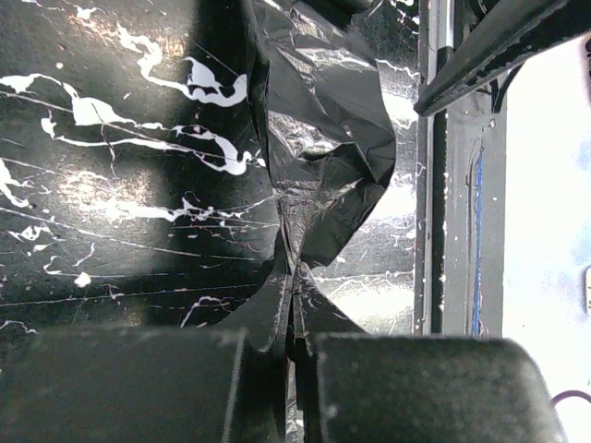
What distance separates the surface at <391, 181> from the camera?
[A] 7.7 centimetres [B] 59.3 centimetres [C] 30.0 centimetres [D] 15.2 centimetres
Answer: C
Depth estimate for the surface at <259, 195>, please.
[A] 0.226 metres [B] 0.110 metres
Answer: A
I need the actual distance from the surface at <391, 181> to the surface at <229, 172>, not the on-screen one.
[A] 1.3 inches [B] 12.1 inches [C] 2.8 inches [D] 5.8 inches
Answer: D
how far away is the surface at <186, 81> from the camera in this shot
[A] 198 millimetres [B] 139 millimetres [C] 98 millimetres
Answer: A
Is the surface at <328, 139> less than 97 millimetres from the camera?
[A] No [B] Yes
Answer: A
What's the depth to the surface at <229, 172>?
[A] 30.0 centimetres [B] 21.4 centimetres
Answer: B
